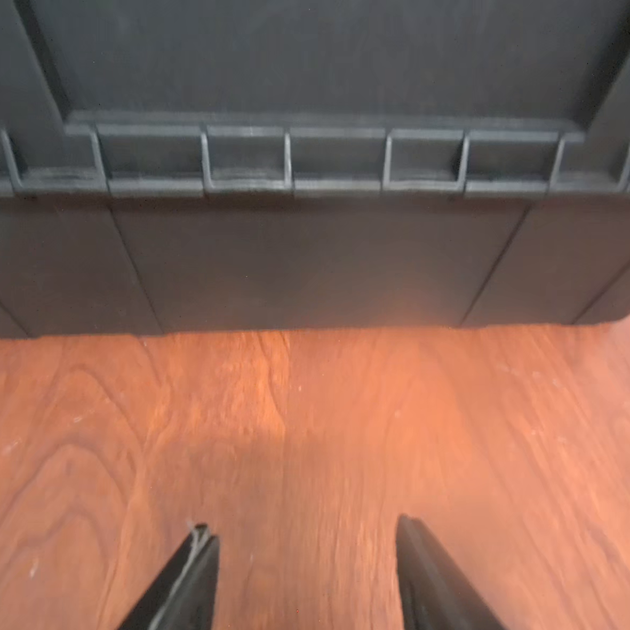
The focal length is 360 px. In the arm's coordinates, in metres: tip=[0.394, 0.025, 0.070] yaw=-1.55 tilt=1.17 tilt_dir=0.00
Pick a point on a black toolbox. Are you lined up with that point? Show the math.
Black toolbox: at (305, 249)
Spot straight below the gripper: (308, 566)
Gap right in the picture ≈ -0.003 m
Gap up in the picture ≈ 0.098 m
Picture right, in the arm's axes = (cos(yaw), sin(yaw)) = (cos(-1.55), sin(-1.55)) = (0.021, -1.000)
Picture up, in the arm's axes = (-sin(yaw), cos(yaw)) = (1.000, 0.021)
Move = gap right × picture right + gap up × picture up = -0.003 × (0.021, -1.000) + 0.098 × (1.000, 0.021) = (0.098, 0.005) m
Goal = tip + move = (0.394, 0.025) + (0.098, 0.005) = (0.492, 0.030) m
Length of the move = √(0.098² + 0.005²) = 0.098 m
Lined up (within 0.02 m)? 0.098 ≥ 0.02, so no
